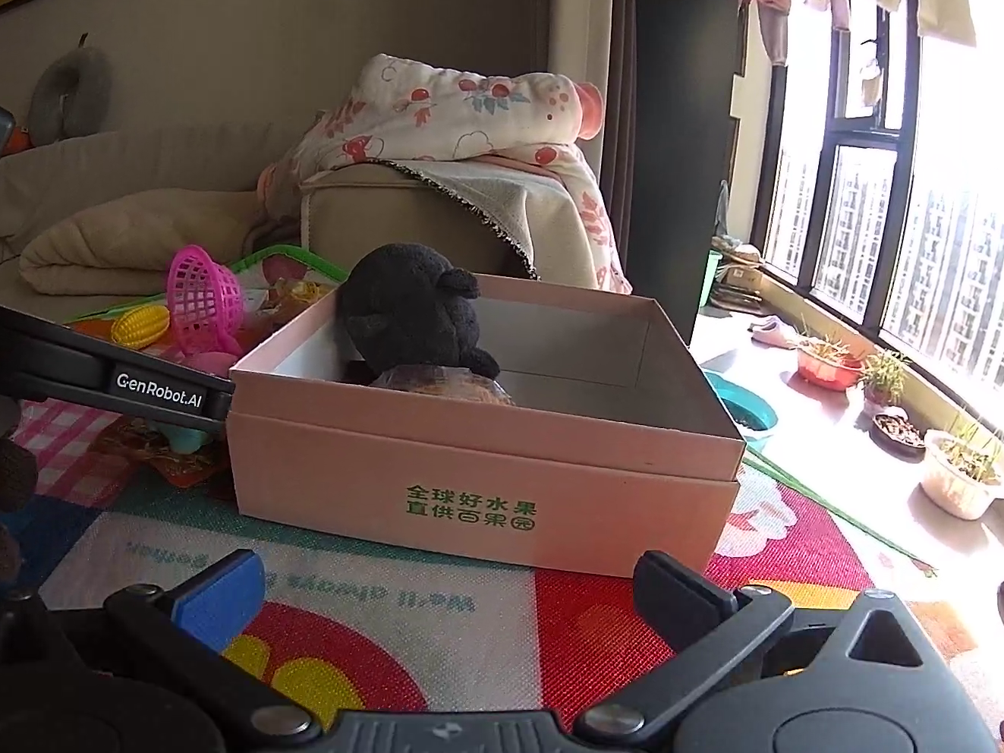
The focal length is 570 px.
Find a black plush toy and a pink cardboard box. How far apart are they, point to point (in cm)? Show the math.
Black plush toy: at (402, 304), depth ≈ 29.0 cm
Pink cardboard box: at (613, 454), depth ≈ 19.1 cm
Difference in the image plane ≈ 10.9 cm
Depth difference = 29.0 - 19.1 = 9.9 cm
Total distance = sqrt(difference in the image plane^2 + depth difference^2) = sqrt(10.9^2 + 9.9^2) = 14.7 cm
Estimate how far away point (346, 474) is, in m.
0.21
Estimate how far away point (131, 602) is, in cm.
8.1
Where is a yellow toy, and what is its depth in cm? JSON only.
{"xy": [145, 324], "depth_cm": 38.2}
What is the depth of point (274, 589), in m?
0.20
